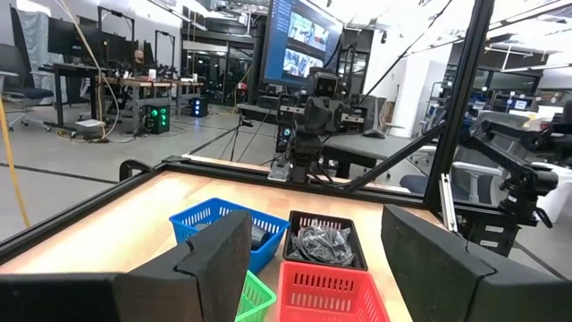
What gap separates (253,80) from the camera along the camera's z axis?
1.39 metres

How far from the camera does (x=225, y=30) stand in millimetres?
4906

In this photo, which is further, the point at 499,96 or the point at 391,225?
the point at 499,96

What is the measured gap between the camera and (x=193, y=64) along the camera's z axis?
495.7 cm

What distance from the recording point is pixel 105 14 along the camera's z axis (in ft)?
13.31

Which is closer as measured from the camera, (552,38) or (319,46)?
(319,46)

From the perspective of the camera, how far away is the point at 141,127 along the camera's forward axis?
3.87 metres

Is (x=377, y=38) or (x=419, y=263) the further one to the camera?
(x=377, y=38)

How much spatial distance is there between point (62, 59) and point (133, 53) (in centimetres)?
84.6

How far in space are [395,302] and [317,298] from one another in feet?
0.40

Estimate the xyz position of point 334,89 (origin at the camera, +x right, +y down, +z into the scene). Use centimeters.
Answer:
(9.5, -15.3, 59.7)

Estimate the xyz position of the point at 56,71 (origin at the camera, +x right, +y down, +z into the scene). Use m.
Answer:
(-2.746, -1.099, 3.390)

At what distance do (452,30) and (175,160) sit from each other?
455.9 centimetres

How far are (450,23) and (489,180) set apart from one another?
3261 millimetres

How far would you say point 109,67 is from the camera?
12.409 ft

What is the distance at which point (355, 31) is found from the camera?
453.5 cm

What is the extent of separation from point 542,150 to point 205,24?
205.50 inches

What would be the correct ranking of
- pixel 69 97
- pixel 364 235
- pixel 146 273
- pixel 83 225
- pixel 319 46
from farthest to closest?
pixel 69 97 > pixel 319 46 > pixel 364 235 > pixel 83 225 > pixel 146 273

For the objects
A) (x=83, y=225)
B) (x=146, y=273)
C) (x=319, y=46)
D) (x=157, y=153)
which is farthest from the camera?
(x=157, y=153)

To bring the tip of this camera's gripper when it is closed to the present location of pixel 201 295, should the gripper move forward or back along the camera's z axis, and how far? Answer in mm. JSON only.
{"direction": "back", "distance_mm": 49}

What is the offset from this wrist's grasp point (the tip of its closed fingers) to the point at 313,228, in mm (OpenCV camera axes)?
(31, 87, 367)

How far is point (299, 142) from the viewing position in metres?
0.74

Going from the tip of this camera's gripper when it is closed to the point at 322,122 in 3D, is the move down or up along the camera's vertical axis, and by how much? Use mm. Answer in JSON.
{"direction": "up", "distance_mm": 96}

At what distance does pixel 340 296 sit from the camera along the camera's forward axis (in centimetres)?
36.4

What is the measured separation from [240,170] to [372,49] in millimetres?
4367

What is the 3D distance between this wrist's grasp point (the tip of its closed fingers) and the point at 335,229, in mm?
405

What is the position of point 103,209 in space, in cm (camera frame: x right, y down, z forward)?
(-35.0, 8.7, 54.2)
